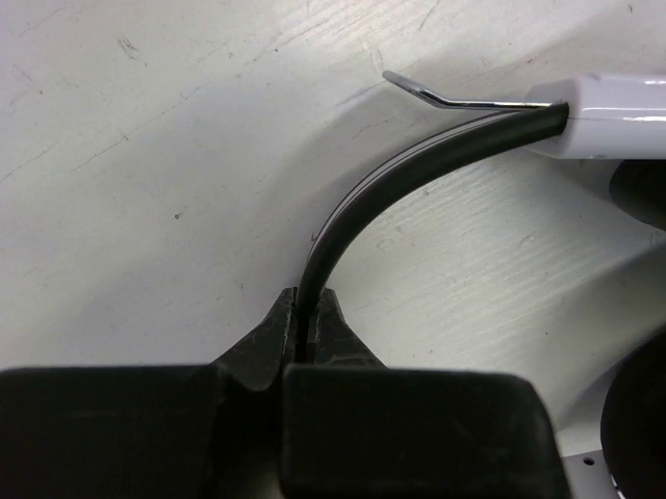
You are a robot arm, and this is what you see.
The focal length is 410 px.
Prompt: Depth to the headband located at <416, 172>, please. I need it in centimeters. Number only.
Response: 10.1

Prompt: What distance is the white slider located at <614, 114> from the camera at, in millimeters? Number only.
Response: 93

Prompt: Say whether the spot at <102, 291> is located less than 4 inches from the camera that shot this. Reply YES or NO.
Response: NO

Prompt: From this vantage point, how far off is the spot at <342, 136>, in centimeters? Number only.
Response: 13.2

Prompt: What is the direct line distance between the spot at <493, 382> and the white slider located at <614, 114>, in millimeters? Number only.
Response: 90

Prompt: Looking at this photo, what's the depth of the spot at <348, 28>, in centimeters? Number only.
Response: 12.0

